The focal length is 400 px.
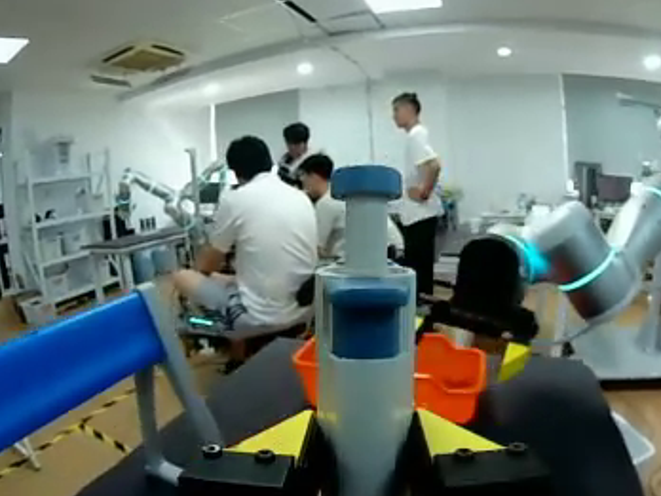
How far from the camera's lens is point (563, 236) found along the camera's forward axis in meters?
0.468

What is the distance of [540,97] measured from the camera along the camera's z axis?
4.530m

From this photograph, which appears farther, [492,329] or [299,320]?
[299,320]

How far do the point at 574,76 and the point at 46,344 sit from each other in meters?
5.875

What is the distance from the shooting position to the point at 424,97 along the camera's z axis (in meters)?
5.034

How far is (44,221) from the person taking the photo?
358.5 cm

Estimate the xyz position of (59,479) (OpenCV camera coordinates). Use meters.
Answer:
(-1.210, 0.984, 1.247)

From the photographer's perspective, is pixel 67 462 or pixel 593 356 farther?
pixel 593 356

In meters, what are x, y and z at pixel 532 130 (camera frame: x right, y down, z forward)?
(2.613, -1.570, 4.646)

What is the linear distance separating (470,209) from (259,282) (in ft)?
13.448

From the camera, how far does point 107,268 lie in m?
4.495

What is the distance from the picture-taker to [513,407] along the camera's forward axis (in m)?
0.560

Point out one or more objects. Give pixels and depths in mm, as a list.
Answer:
- pipette (367, 413): 89 mm

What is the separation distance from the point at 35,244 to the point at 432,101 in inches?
200.28

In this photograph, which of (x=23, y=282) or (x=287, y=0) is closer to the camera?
(x=287, y=0)

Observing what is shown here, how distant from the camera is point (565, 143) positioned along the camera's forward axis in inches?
179.24

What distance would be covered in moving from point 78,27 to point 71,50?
55.2cm

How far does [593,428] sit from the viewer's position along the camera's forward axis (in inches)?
18.15
